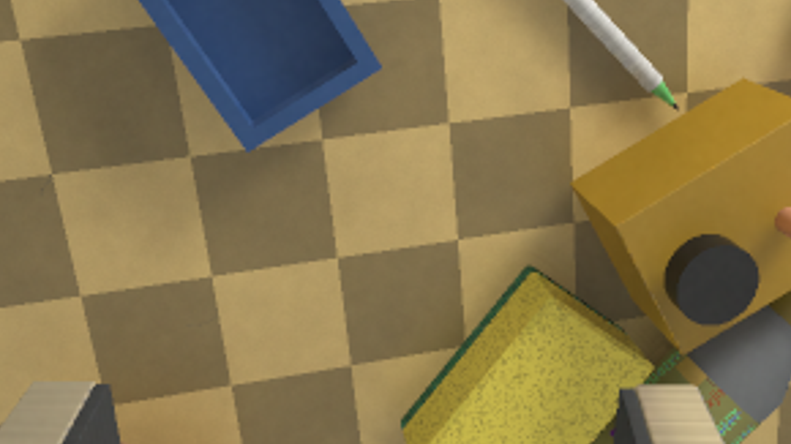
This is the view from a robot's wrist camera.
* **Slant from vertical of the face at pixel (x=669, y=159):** 0°
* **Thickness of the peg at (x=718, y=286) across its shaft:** 0.032 m
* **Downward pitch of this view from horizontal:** 68°
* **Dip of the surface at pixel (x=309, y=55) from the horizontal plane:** 0°
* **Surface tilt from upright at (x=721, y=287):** 90°
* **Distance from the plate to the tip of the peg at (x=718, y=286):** 0.011 m
